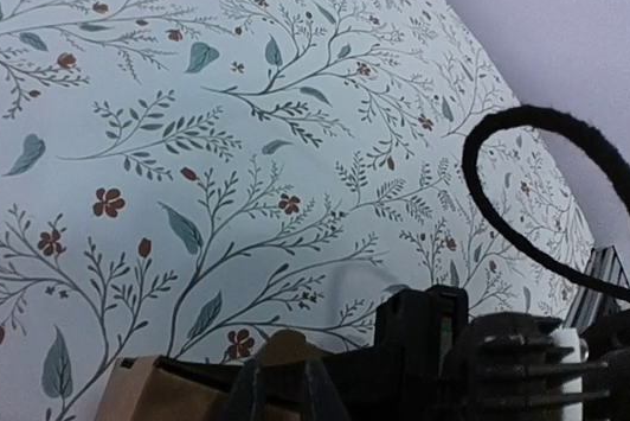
For a person standing where the camera is and facing the same way, which hand, right or left, is nearer to the floral cloth at pixel (194, 108)? Left.
To blur out the part of the cardboard at pixel (158, 414) for privacy, which half of the image should I blur, right or left? Left.
